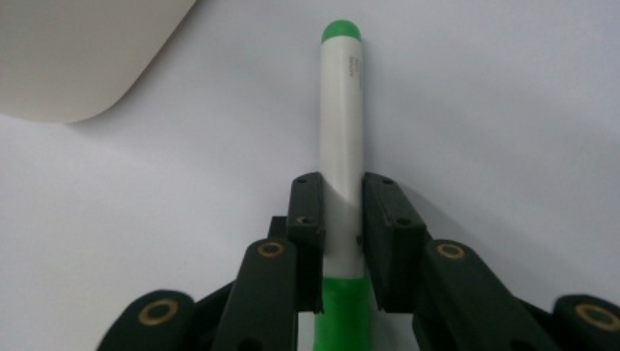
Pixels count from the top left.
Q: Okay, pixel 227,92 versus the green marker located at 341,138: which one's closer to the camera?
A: green marker located at 341,138
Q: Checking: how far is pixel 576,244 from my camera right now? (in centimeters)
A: 10.4
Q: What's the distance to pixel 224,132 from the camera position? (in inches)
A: 5.0
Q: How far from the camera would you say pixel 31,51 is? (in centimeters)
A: 9.2
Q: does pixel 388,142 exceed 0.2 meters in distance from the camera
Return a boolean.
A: false
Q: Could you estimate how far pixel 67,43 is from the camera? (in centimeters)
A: 9.7
